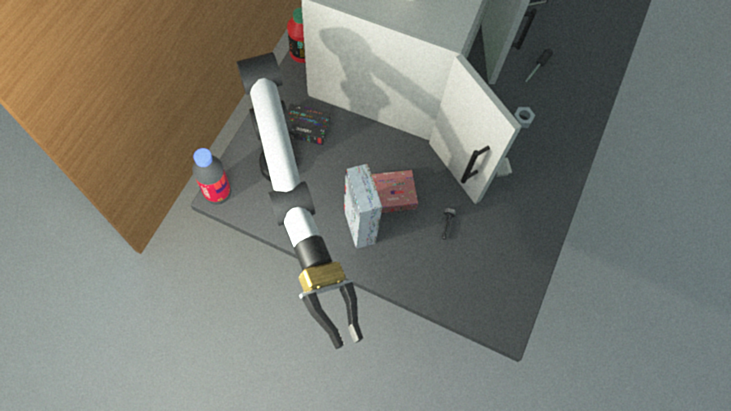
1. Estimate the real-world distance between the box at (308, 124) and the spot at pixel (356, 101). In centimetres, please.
11cm
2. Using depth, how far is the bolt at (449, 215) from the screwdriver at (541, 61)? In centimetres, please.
43cm
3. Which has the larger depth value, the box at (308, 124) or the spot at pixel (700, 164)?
The spot at pixel (700, 164)
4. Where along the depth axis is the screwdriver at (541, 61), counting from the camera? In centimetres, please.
139cm
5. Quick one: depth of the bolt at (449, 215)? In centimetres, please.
124cm
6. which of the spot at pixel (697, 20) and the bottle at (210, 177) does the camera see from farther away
The spot at pixel (697, 20)
